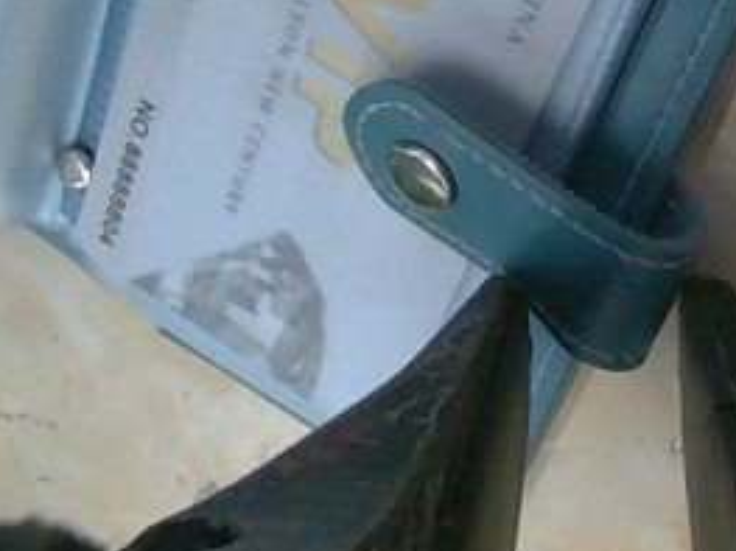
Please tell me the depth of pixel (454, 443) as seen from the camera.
roughly 10 centimeters
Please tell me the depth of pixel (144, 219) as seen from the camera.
roughly 18 centimeters
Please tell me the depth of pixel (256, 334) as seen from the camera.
roughly 17 centimeters
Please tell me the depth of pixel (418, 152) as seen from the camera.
roughly 14 centimeters
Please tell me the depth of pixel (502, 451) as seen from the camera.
roughly 12 centimeters
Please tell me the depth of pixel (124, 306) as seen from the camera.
roughly 20 centimeters
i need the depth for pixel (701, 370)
roughly 12 centimeters
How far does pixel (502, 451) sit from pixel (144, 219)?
roughly 7 centimeters
